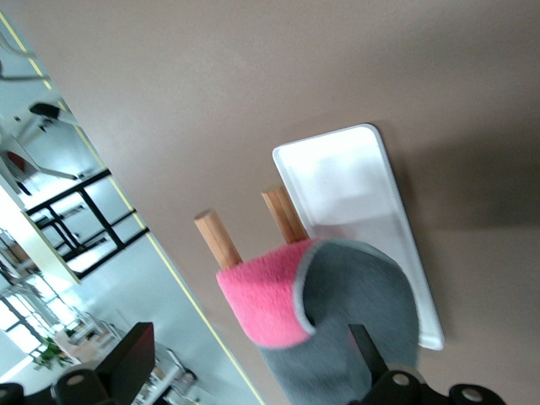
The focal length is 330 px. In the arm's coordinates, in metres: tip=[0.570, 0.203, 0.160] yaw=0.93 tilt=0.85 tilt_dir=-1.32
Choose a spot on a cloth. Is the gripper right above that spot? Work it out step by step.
Cloth: pixel (338, 309)
Going straight down, the gripper lands at: (287, 285)
Offset right in the image ≈ 0.025 m
Offset up in the image ≈ -0.034 m
Image right, in the arm's axes = (cos(yaw), sin(yaw)) = (cos(0.93), sin(0.93)) = (0.598, 0.802)
Image up, in the arm's axes = (-sin(yaw), cos(yaw)) = (-0.802, 0.598)
Move = offset right * image right + offset up * image up = 0.025 * (0.598, 0.802) + (-0.034) * (-0.802, 0.598) = (0.042, 0.000) m
New position = tip + move = (0.570, 0.203) + (0.042, 0.000) = (0.612, 0.203) m
Length of the move = sqrt(0.042^2 + 0.000^2) = 0.042 m
Lined up (within 0.02 m)? 0.042 >= 0.02, so no
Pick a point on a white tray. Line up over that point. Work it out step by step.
White tray: pixel (338, 180)
Going straight down, the gripper lands at: (287, 285)
Offset right in the image ≈ -0.025 m (measured parallel to the ground, though from here the point appears right of the landing spot)
Offset up in the image ≈ -0.010 m (measured parallel to the ground, though from here the point appears above the landing spot)
Image right, in the arm's axes = (cos(yaw), sin(yaw)) = (cos(0.93), sin(0.93)) = (0.598, 0.802)
Image up, in the arm's axes = (-sin(yaw), cos(yaw)) = (-0.802, 0.598)
Move = offset right * image right + offset up * image up = -0.025 * (0.598, 0.802) + (-0.010) * (-0.802, 0.598) = (-0.007, -0.026) m
New position = tip + move = (0.570, 0.203) + (-0.007, -0.026) = (0.563, 0.177) m
Length of the move = sqrt((-0.007)^2 + (-0.026)^2) = 0.027 m
Lined up before the move (within 0.02 m)? 0.027 >= 0.02, so no
